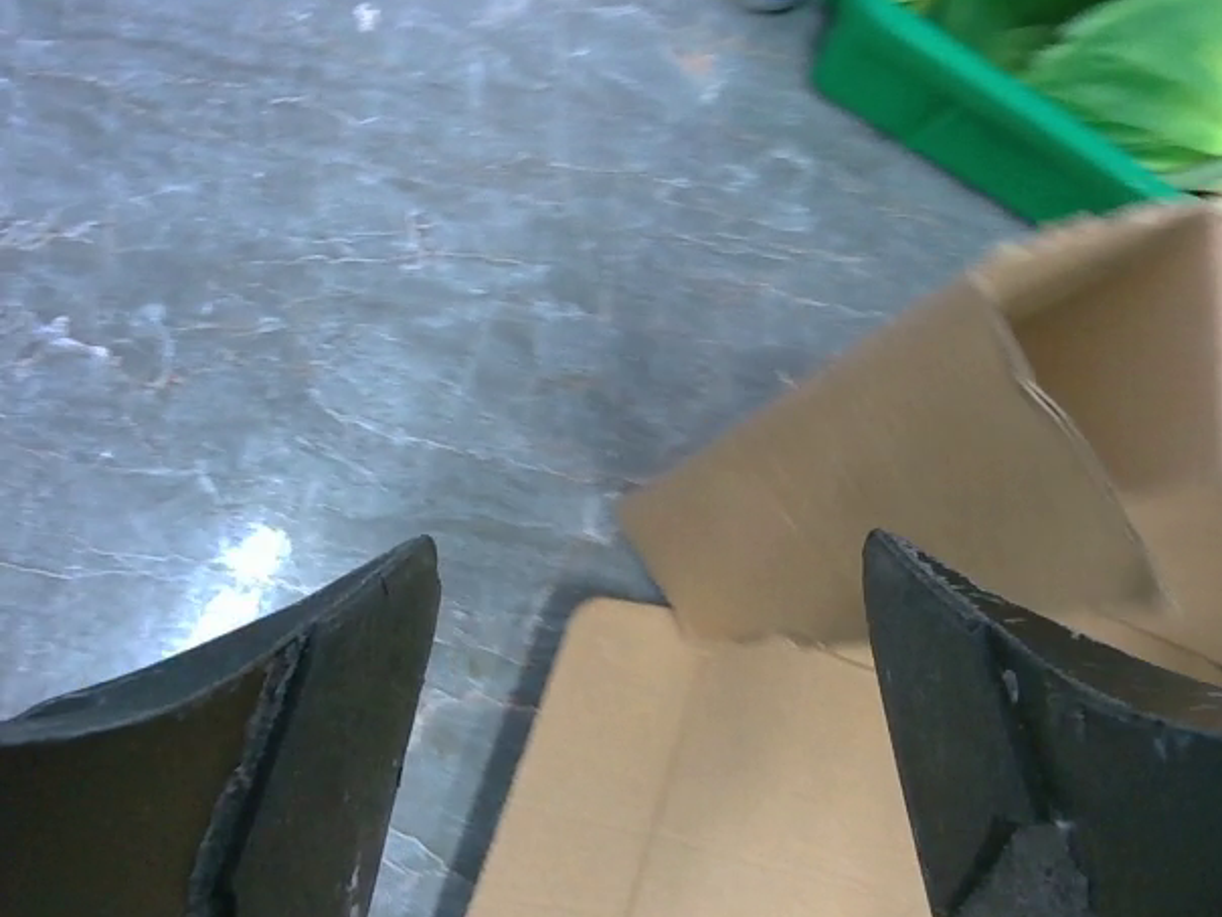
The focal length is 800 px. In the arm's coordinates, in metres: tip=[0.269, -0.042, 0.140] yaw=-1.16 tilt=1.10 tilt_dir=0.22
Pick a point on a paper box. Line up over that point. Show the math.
Paper box: pixel (1121, 359)
Where the gripper would land: (518, 587)
Offset right in the image ~ 0.083 m
Offset up in the image ~ 0.037 m
Image right, in the arm's axes = (cos(yaw), sin(yaw)) = (cos(-1.16), sin(-1.16)) = (0.399, -0.917)
Image up, in the arm's axes = (-sin(yaw), cos(yaw)) = (0.917, 0.399)
Move = offset right * image right + offset up * image up = 0.083 * (0.399, -0.917) + 0.037 * (0.917, 0.399) = (0.067, -0.061) m
Target = tip + move = (0.269, -0.042) + (0.067, -0.061) = (0.336, -0.103) m
Distance to move = sqrt(0.067**2 + (-0.061)**2) = 0.091 m
Lined up before the move (within 0.02 m)? 0.091 >= 0.02, so no
